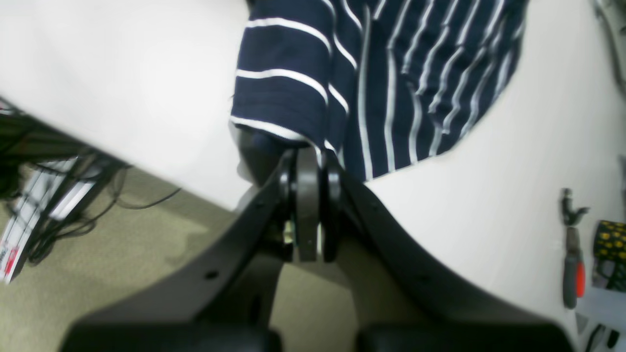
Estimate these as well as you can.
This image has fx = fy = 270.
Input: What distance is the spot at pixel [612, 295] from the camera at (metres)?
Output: ~0.496 m.
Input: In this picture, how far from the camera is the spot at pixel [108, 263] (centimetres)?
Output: ~82.1 cm.
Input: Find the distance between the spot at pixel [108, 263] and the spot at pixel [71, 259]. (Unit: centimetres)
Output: ~9.4 cm.
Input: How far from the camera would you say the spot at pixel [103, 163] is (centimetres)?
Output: ~73.8 cm.
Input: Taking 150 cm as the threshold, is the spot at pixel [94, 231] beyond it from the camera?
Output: Nope.
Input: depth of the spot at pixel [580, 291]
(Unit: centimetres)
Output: ~48.7 cm.
